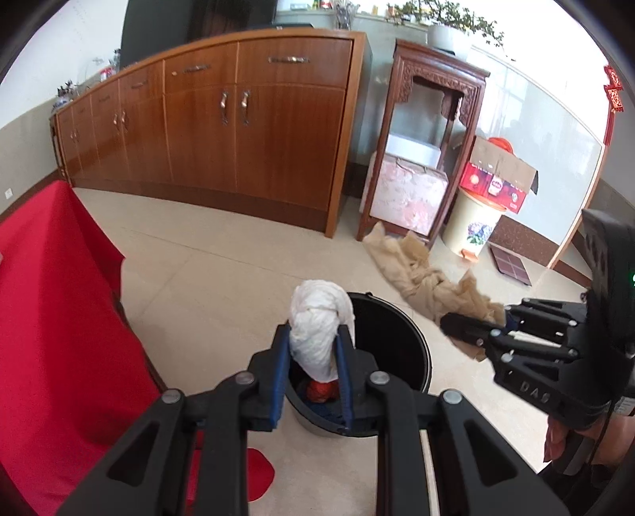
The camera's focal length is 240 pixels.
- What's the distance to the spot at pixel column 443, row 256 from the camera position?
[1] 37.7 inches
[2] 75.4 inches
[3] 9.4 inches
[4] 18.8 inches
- 1
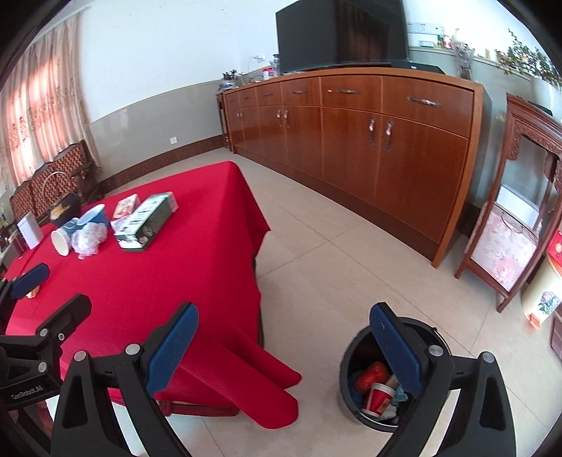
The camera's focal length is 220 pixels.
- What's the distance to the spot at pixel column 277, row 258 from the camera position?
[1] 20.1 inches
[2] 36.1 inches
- 2
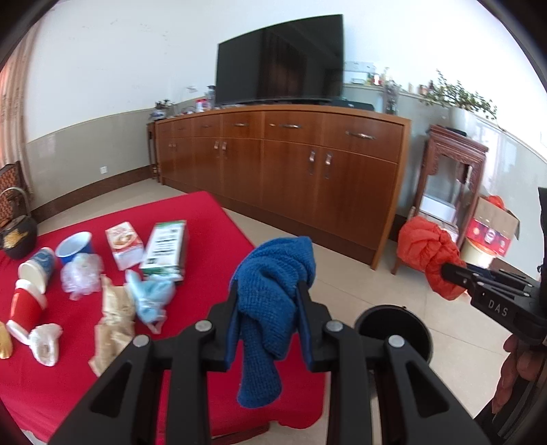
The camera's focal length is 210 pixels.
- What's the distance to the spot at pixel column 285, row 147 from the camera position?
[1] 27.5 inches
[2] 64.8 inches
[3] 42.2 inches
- 3
